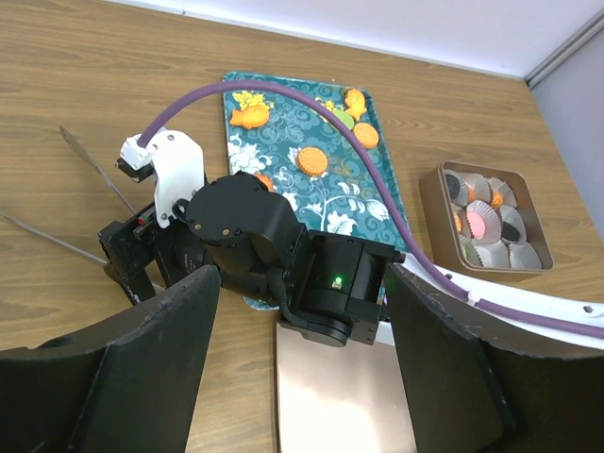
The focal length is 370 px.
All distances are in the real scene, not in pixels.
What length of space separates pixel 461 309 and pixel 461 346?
20 mm

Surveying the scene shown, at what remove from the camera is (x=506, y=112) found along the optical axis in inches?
31.49

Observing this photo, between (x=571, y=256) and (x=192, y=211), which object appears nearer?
(x=192, y=211)

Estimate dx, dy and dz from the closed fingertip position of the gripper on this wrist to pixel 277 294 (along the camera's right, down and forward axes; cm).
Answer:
(-1.9, 3.1, 12.8)

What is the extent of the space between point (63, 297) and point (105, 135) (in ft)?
0.694

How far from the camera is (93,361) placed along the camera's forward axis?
0.204 ft

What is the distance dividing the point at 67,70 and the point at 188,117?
0.547ft

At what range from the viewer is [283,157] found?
1.789ft

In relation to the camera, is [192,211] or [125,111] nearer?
[192,211]

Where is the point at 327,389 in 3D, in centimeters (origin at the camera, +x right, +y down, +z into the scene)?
(2.7, 19.0, 43.8)

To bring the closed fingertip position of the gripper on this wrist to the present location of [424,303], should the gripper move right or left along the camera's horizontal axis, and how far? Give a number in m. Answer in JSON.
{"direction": "right", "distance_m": 0.035}

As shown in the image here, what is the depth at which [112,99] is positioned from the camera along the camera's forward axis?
496mm

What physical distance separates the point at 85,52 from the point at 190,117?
170mm

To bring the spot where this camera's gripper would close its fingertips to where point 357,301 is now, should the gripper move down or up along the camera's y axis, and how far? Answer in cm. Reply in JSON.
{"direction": "down", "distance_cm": 3.4}

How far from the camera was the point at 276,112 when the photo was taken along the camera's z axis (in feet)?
1.885

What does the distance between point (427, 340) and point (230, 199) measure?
0.188 m

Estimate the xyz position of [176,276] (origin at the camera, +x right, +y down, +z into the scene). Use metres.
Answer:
(-0.125, 0.046, 0.358)

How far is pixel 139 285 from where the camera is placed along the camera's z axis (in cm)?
35.9

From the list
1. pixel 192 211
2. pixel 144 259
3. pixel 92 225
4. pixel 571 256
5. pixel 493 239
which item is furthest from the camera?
pixel 571 256

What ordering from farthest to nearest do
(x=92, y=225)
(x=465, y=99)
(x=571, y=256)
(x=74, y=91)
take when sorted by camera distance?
1. (x=465, y=99)
2. (x=571, y=256)
3. (x=74, y=91)
4. (x=92, y=225)

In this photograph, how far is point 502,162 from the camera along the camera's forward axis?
724 millimetres

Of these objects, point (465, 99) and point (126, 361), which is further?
point (465, 99)

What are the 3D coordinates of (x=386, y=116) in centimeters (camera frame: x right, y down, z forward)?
(14.7, -20.4, 66.4)

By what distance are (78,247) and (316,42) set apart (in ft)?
1.757

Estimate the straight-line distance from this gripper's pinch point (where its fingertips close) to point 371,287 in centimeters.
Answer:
13.6

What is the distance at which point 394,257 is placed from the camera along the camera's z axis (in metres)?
0.281

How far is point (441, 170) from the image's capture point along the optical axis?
571 millimetres
